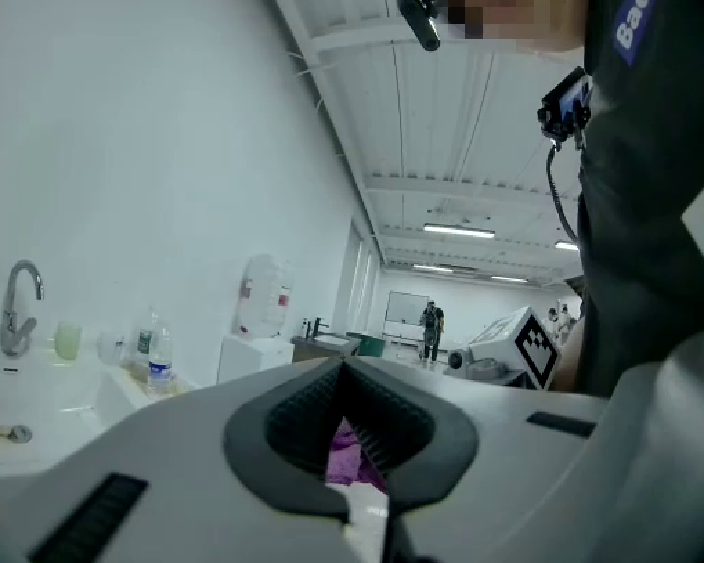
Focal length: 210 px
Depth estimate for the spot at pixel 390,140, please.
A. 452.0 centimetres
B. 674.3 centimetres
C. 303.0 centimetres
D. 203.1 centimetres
D. 203.1 centimetres
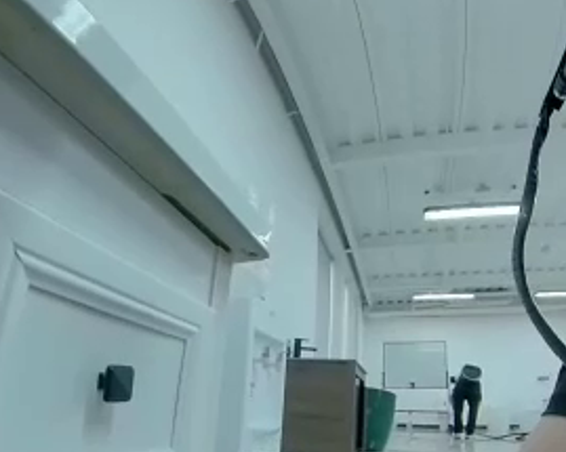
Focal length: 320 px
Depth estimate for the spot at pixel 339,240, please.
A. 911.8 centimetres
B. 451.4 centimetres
B. 451.4 centimetres
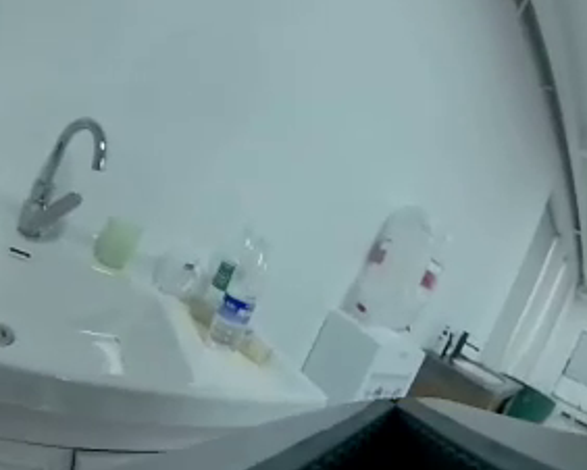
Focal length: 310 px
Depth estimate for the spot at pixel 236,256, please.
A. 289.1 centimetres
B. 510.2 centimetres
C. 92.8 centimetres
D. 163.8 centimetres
C. 92.8 centimetres
